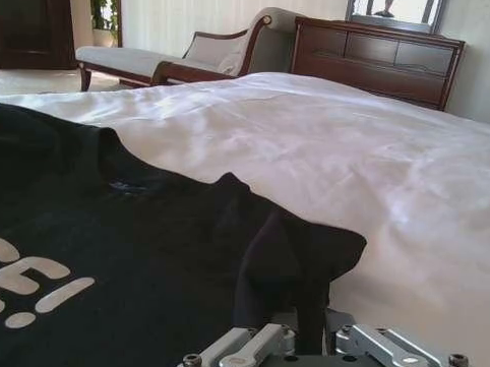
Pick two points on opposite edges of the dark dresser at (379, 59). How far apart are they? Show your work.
Real span ≈ 110.4 cm
Edges: (296, 40), (453, 76)
Span in the image = sqrt((453 - 296)^2 + (76 - 40)^2) = 161 px
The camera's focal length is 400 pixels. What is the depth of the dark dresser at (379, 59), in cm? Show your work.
Distance = focal length * real span / span in the image = 400 * 110.4 / 161 = 274.3 cm
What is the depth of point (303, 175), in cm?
49.7
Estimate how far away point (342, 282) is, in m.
0.330
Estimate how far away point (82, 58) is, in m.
3.361
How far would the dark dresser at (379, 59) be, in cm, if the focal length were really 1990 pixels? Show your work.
Distance = focal length * real span / span in the image = 1990 * 110.4 / 161 = 1364.6 cm
